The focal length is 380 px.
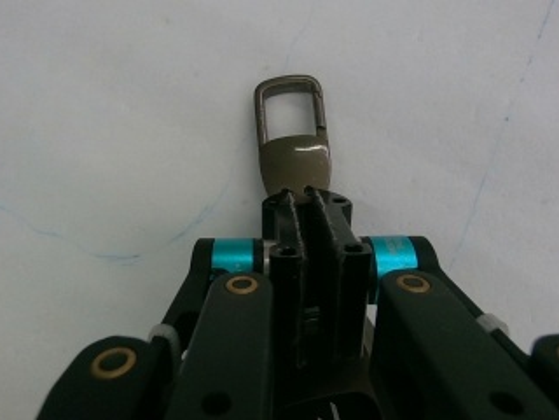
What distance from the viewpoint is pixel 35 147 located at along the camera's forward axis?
121 mm

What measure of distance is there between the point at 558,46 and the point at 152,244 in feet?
0.48

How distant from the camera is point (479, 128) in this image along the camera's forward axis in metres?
0.12

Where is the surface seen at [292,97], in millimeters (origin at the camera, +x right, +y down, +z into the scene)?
(4, -37, 124)

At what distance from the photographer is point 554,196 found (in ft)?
0.39

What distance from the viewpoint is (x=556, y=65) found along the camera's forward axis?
0.416 feet

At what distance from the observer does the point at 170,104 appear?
0.12 metres

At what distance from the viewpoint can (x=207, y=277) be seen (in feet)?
0.27

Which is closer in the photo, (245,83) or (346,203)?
(346,203)

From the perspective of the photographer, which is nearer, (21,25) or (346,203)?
(346,203)

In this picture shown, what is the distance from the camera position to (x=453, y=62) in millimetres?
127

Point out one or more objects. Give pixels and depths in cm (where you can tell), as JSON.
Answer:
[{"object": "white sheet", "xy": [53, 114], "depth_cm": 12.3}, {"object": "brass snap hook", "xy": [292, 132]}]

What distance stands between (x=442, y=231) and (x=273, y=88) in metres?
0.07

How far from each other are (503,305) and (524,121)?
0.191 ft

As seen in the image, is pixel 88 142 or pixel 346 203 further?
pixel 88 142

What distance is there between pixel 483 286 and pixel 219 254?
0.08m

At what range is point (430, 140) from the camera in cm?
12.2

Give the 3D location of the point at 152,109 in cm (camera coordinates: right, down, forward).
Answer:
(-4.2, -3.3, 12.4)
